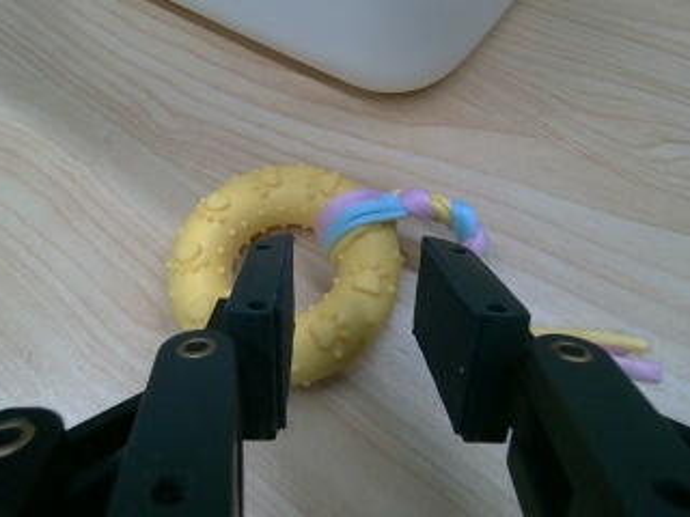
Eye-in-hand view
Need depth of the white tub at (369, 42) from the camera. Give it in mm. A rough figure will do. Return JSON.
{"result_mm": 156}

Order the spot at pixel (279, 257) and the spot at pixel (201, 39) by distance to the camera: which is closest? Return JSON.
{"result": "spot at pixel (279, 257)"}

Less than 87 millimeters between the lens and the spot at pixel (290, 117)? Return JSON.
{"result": false}

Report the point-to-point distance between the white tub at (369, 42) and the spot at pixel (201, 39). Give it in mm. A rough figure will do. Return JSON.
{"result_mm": 86}

